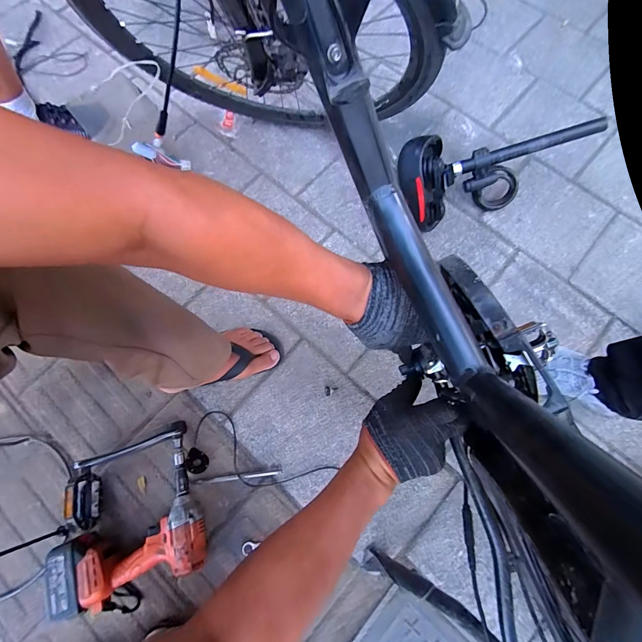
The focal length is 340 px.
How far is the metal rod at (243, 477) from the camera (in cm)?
66.8
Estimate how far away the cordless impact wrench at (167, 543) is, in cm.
61.1
